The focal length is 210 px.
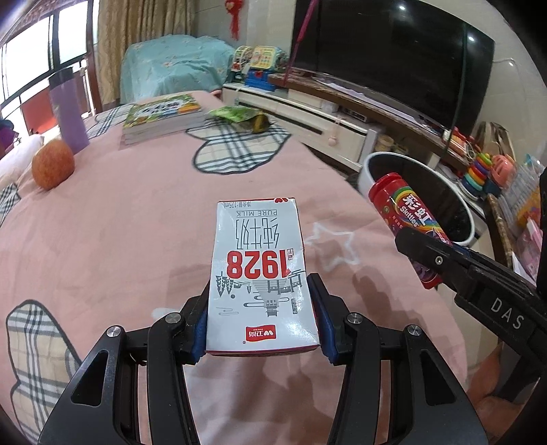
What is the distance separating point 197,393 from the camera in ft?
0.33

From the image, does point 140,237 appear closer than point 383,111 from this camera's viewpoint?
Yes

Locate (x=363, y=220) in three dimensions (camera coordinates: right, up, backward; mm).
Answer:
(108, 5, -208)

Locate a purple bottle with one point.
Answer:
[67, 112]

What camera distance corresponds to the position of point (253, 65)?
4.009 ft

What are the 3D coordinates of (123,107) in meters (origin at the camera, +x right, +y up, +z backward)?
(-0.403, 0.341, -0.442)

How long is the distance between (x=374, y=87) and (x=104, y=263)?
1.34m

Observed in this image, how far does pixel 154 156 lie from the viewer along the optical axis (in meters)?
0.28

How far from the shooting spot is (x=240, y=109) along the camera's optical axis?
33.2cm

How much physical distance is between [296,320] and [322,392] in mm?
81

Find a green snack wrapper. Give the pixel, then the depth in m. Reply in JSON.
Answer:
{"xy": [239, 116], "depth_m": 0.331}

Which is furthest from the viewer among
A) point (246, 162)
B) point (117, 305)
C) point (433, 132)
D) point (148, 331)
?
point (433, 132)

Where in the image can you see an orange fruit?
(53, 164)

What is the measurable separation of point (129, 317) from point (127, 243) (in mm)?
75

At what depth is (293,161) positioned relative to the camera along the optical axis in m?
0.28

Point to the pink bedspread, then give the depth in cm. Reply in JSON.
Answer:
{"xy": [119, 219], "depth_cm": 19.2}

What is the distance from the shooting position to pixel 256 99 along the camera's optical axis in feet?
4.12

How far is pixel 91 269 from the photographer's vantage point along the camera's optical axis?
148 millimetres

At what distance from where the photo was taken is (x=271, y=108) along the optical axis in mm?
1220

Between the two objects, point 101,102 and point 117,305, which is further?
point 101,102

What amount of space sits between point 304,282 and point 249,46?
1959mm
